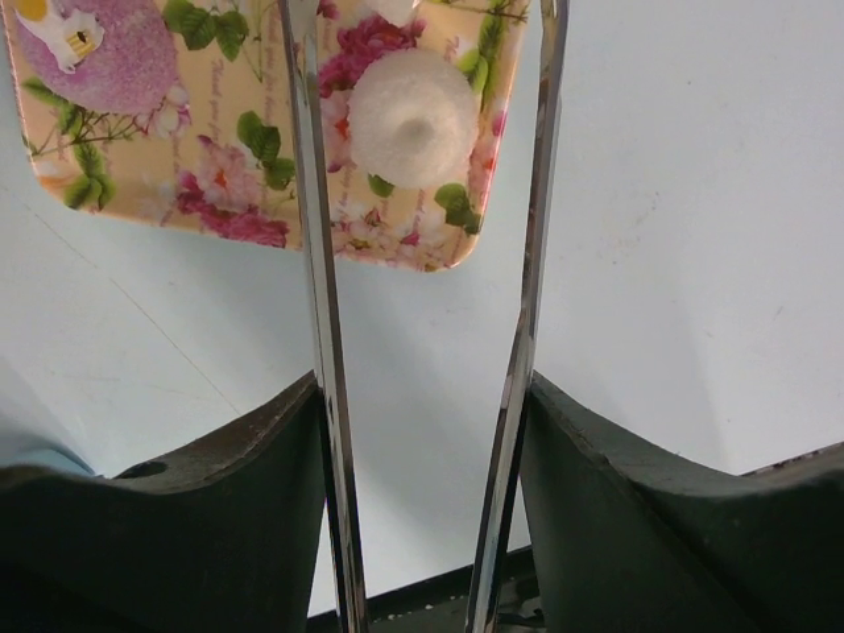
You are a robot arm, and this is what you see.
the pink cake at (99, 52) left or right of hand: Left.
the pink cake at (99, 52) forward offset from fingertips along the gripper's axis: 0.12 m.
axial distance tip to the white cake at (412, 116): 0.11 m.
